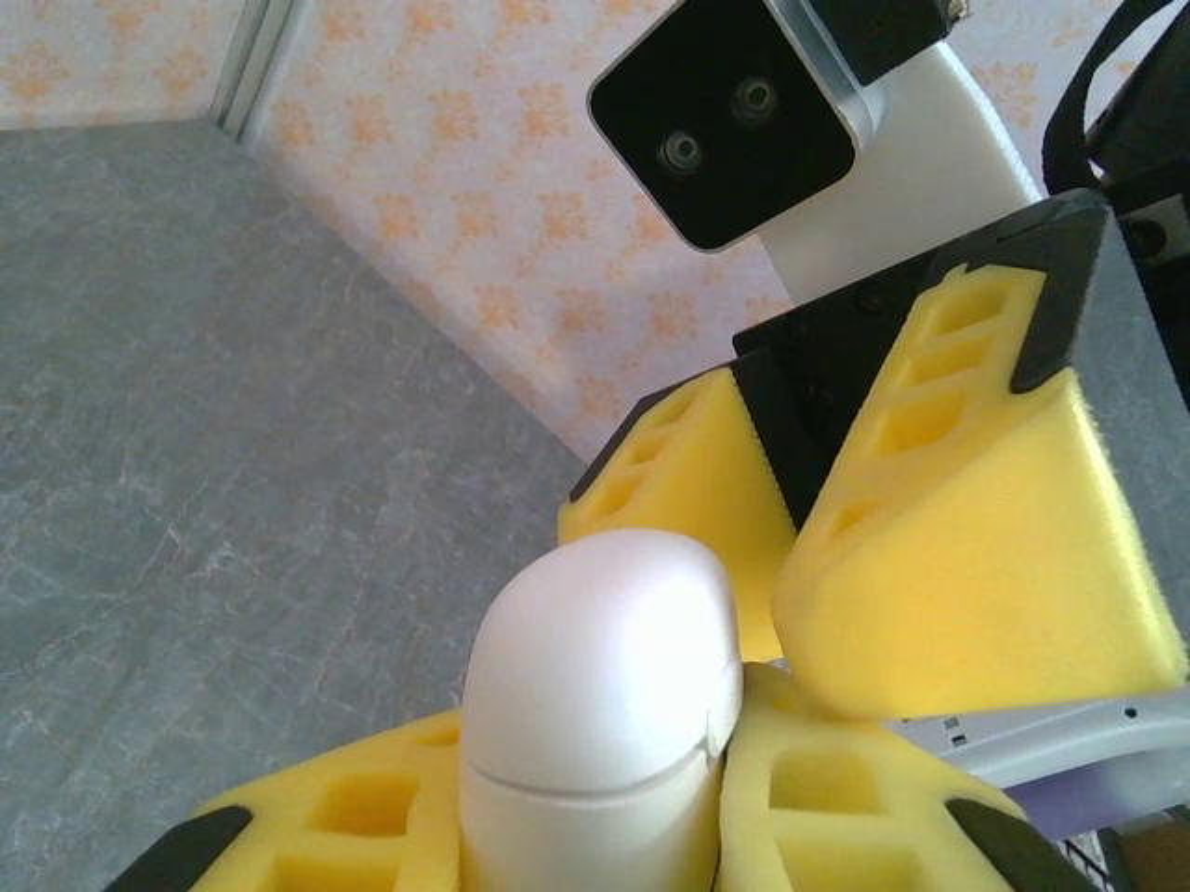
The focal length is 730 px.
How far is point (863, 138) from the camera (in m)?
0.13
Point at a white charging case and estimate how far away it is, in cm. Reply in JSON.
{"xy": [597, 651], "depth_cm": 6.2}
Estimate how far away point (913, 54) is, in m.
0.13
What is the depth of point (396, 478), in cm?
58.3
